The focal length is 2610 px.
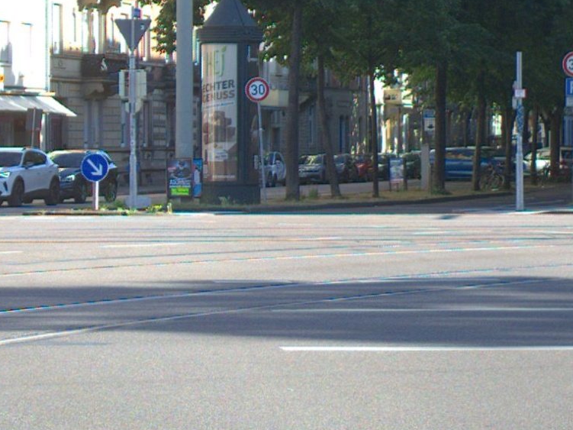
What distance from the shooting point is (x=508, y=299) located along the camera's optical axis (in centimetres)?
2168

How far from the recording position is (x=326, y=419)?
520 inches

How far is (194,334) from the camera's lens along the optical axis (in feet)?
59.2

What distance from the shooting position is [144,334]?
18017 millimetres

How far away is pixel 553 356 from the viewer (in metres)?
16.7

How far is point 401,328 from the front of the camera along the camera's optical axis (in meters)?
18.9

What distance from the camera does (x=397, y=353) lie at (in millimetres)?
16888

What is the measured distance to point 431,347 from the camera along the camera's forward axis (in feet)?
57.1

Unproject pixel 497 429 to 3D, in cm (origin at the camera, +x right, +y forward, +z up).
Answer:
(103, 1291, -105)

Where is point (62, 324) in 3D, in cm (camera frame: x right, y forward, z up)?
(-162, 1879, -78)

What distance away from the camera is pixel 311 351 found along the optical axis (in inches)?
663
